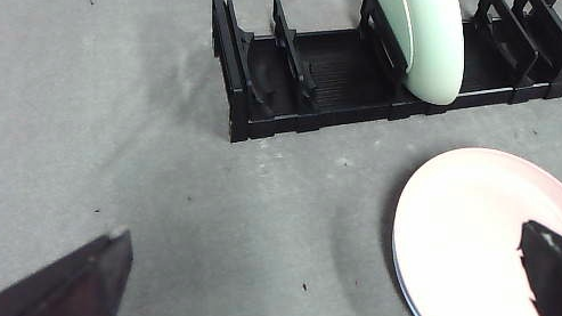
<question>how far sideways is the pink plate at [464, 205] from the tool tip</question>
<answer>Right 12.4 centimeters</answer>
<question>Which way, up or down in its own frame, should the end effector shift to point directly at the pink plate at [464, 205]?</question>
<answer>Down</answer>
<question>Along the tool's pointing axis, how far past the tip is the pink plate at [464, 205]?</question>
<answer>31.1 centimeters</answer>
